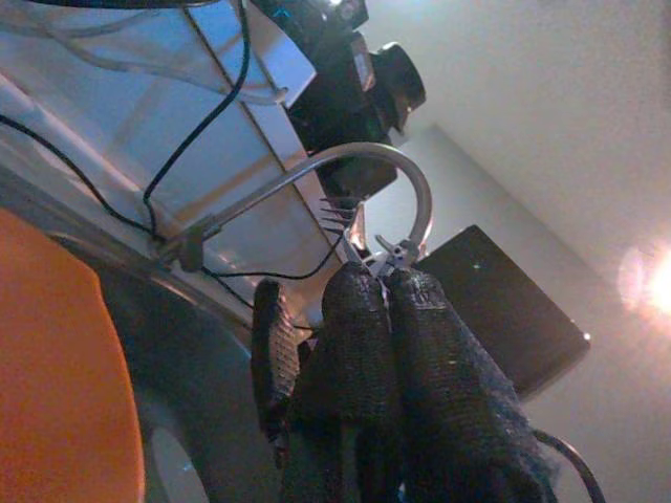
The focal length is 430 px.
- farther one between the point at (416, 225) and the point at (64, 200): the point at (416, 225)
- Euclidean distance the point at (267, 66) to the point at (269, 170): 174 mm
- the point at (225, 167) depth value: 546 mm
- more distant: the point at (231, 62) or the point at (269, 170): the point at (269, 170)
